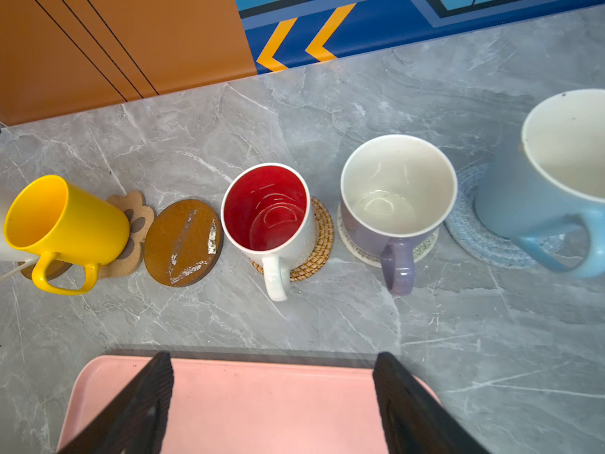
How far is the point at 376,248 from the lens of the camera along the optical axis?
23.1 centimetres

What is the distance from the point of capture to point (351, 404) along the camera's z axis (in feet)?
0.797

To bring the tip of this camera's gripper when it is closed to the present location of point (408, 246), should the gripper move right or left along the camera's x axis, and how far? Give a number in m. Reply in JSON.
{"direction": "right", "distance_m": 0.091}

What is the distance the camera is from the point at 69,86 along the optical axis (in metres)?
0.436

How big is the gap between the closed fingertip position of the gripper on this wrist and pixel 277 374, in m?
0.187

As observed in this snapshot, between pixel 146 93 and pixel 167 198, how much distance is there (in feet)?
0.829

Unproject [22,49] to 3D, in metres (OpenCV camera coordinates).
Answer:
(-0.466, -0.277, 0.369)

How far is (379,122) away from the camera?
347 millimetres

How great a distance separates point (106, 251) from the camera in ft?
0.962

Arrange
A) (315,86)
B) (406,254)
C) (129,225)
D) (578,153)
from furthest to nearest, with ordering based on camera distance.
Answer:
(315,86) > (129,225) > (578,153) > (406,254)

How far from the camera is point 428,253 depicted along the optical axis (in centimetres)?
28.3

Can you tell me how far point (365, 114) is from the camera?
0.354m

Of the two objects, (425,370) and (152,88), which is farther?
(152,88)

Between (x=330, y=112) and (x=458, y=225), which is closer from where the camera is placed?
(x=458, y=225)

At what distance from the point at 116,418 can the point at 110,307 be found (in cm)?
32.3

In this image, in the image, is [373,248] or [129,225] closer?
[373,248]

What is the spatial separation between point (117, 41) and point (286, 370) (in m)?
0.512

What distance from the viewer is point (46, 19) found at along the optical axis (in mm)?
335

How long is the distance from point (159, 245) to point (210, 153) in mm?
146

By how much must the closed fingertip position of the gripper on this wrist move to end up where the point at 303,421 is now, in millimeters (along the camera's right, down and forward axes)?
(11, 121, 148)

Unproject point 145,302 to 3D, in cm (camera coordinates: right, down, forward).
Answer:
(-19.9, 8.9, 30.5)

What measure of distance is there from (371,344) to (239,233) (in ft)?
0.543

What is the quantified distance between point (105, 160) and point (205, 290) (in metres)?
0.298

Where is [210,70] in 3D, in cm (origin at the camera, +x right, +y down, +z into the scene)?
(-16.3, -25.8, 42.6)

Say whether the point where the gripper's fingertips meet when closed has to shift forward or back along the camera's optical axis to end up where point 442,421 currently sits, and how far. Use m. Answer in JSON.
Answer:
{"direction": "back", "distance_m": 0.027}

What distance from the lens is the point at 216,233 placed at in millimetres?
311

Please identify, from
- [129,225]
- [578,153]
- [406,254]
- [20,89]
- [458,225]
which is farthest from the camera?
[20,89]
